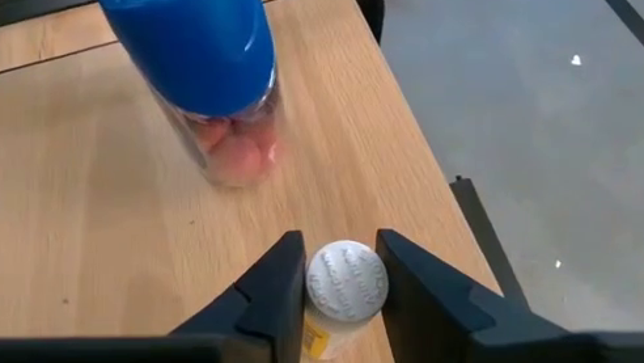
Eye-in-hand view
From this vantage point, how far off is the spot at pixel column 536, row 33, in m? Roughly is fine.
Roughly 1.48 m.
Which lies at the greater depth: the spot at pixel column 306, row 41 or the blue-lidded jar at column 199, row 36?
The spot at pixel column 306, row 41.
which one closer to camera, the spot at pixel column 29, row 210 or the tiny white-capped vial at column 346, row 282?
The tiny white-capped vial at column 346, row 282.
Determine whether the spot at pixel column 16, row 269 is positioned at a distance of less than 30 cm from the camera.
Yep.
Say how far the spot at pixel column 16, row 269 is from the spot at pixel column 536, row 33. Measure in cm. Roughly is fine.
Roughly 166 cm.
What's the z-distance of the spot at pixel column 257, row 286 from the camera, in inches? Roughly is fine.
Roughly 3 in.
